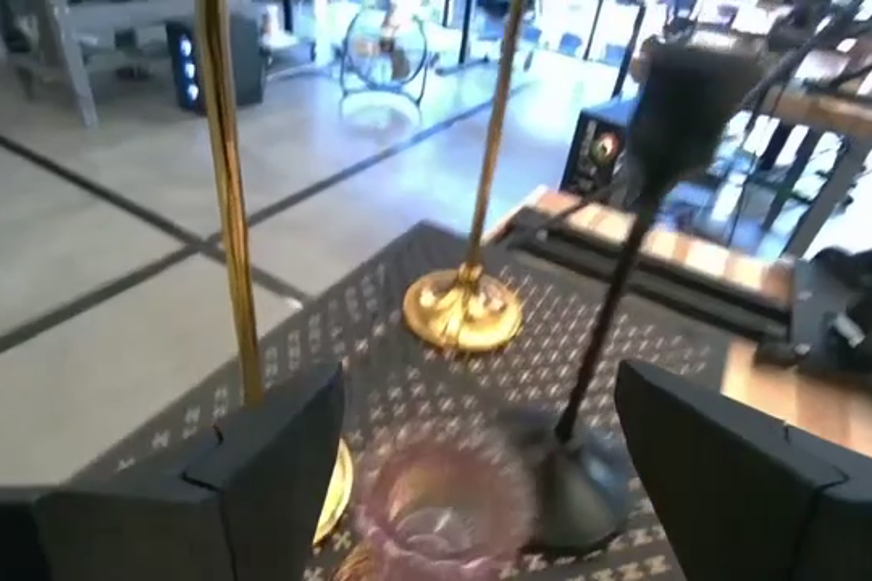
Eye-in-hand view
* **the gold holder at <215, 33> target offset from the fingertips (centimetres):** 5.5 left, 7.0 up and 2.1 forward
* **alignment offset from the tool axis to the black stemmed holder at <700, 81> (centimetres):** 4.9 right and 6.1 up
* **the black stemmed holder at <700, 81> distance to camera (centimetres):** 11.7
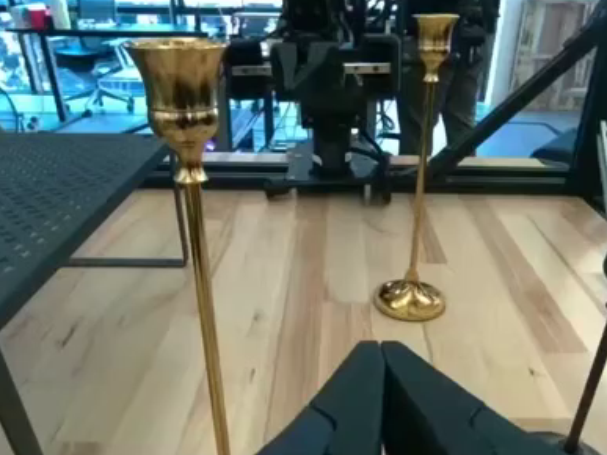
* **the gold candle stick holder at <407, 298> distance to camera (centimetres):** 46.8
